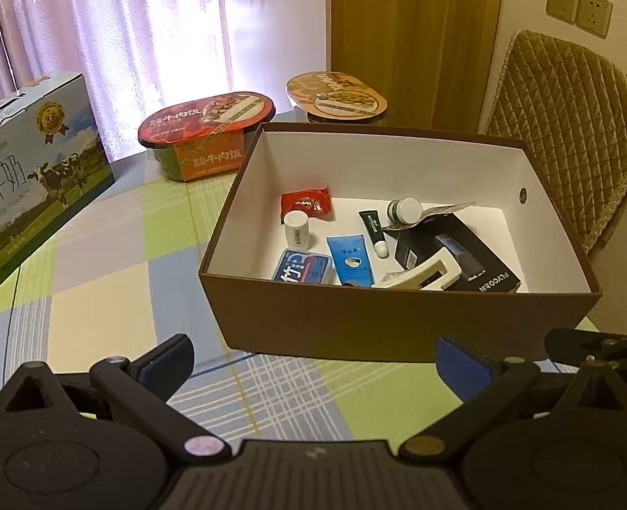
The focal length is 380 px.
- Which object lies further away from the lens, the blue tube at (350, 259) or the quilted chair at (570, 117)? Format: JSON
- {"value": "quilted chair"}
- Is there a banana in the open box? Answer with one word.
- No
- What's the camera's distance to the small white bottle at (296, 229) in inches? Format: JSON
- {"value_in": 17}
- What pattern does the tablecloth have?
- The tablecloth has a plaid pattern of colored squares and lines.
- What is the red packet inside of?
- The red packet is inside the open brown box with a white interior.
